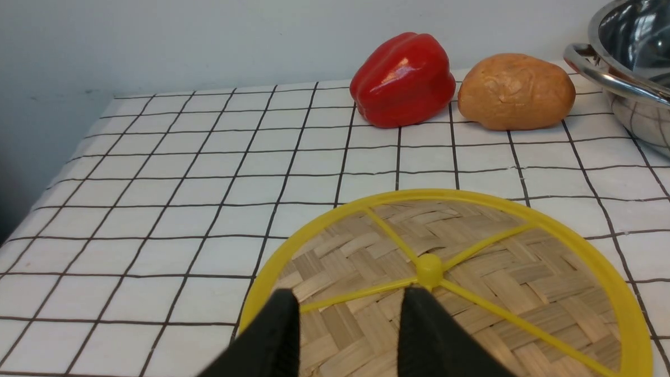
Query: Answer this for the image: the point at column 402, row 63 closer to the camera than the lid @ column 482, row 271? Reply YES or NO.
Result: NO
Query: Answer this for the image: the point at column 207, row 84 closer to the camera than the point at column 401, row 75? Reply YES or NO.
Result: NO
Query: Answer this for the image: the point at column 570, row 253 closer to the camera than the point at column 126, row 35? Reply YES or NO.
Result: YES
